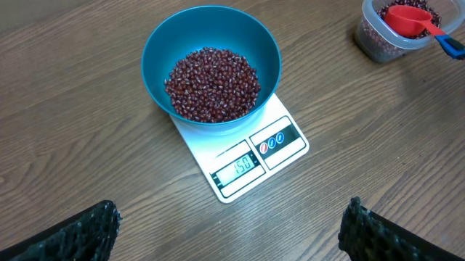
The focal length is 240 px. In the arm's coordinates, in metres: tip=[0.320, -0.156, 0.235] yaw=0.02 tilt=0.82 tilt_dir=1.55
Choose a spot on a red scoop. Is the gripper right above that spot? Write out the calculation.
Red scoop: pixel (408, 19)
Going straight down, the gripper lands at: (224, 217)
Offset right in the image ≈ 0.279 m
Offset up in the image ≈ 0.289 m
Image right, in the arm's axes = (cos(yaw), sin(yaw)) = (cos(0.02), sin(0.02)) = (1.000, 0.020)
Image up, in the arm's axes = (-sin(yaw), cos(yaw)) = (-0.020, 1.000)
Move = offset right × image right + offset up × image up = 0.279 × (1.000, 0.020) + 0.289 × (-0.020, 1.000) = (0.273, 0.295) m
Target = tip + move = (0.320, -0.156) + (0.273, 0.295) = (0.593, 0.139) m
Length of the move = √(0.273² + 0.295²) = 0.402 m
Lined up (within 0.02 m)? 0.402 ≥ 0.02, so no
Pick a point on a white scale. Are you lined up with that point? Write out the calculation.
White scale: pixel (219, 134)
Going straight down, the gripper lands at: (224, 217)
Offset right in the image ≈ -0.010 m
Offset up in the image ≈ 0.108 m
Image right, in the arm's axes = (cos(yaw), sin(yaw)) = (cos(0.02), sin(0.02)) = (1.000, 0.020)
Image up, in the arm's axes = (-sin(yaw), cos(yaw)) = (-0.020, 1.000)
Move = offset right × image right + offset up × image up = -0.010 × (1.000, 0.020) + 0.108 × (-0.020, 1.000) = (-0.012, 0.108) m
Target = tip + move = (0.320, -0.156) + (-0.012, 0.108) = (0.308, -0.048) m
Length of the move = √((-0.012)² + 0.108²) = 0.109 m
Lined up (within 0.02 m)? 0.109 ≥ 0.02, so no
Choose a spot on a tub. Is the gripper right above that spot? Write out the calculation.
Tub: pixel (372, 42)
Going straight down, the gripper lands at: (224, 217)
Offset right in the image ≈ 0.236 m
Offset up in the image ≈ 0.271 m
Image right, in the arm's axes = (cos(yaw), sin(yaw)) = (cos(0.02), sin(0.02)) = (1.000, 0.020)
Image up, in the arm's axes = (-sin(yaw), cos(yaw)) = (-0.020, 1.000)
Move = offset right × image right + offset up × image up = 0.236 × (1.000, 0.020) + 0.271 × (-0.020, 1.000) = (0.231, 0.276) m
Target = tip + move = (0.320, -0.156) + (0.231, 0.276) = (0.551, 0.120) m
Length of the move = √(0.231² + 0.276²) = 0.360 m
Lined up (within 0.02 m)? 0.360 ≥ 0.02, so no
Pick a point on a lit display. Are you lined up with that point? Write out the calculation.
Lit display: pixel (246, 164)
Going straight down, the gripper lands at: (224, 217)
Offset right in the image ≈ 0.029 m
Offset up in the image ≈ 0.069 m
Image right, in the arm's axes = (cos(yaw), sin(yaw)) = (cos(0.02), sin(0.02)) = (1.000, 0.020)
Image up, in the arm's axes = (-sin(yaw), cos(yaw)) = (-0.020, 1.000)
Move = offset right × image right + offset up × image up = 0.029 × (1.000, 0.020) + 0.069 × (-0.020, 1.000) = (0.028, 0.070) m
Target = tip + move = (0.320, -0.156) + (0.028, 0.070) = (0.348, -0.086) m
Length of the move = √(0.028² + 0.070²) = 0.075 m
Lined up (within 0.02 m)? 0.075 ≥ 0.02, so no
